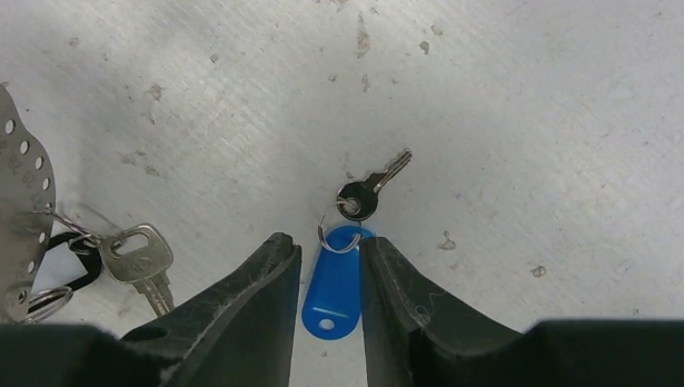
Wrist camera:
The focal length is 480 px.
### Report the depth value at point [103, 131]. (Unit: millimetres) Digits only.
165

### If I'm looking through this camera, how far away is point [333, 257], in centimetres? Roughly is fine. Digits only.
18

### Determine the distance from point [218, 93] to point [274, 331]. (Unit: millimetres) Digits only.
91

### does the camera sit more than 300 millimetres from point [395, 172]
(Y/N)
N.

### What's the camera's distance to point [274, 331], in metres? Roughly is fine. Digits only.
0.10

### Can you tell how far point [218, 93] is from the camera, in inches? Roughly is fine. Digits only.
6

